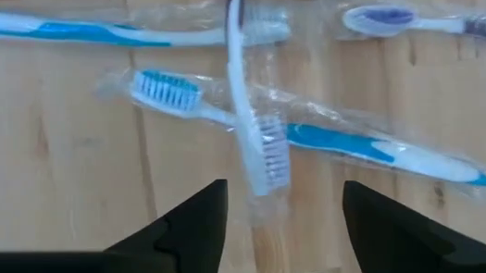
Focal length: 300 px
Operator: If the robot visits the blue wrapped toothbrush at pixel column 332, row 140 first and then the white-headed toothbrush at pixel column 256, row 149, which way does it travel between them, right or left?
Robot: left
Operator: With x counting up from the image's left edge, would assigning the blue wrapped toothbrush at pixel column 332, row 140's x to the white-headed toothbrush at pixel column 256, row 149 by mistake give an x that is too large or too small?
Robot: too large
